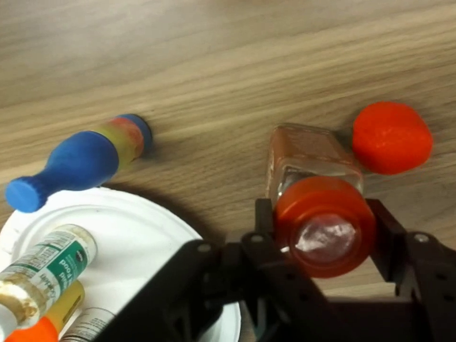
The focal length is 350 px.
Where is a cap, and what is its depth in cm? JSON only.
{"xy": [322, 201], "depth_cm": 14.1}
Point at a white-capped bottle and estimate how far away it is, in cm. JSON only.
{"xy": [20, 293], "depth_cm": 22.8}
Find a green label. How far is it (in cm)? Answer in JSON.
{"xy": [66, 266], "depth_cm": 26.3}
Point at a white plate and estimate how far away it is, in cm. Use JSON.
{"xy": [136, 229], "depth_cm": 28.9}
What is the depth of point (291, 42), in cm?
22.1
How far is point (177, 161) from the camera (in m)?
0.262
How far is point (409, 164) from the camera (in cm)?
20.1
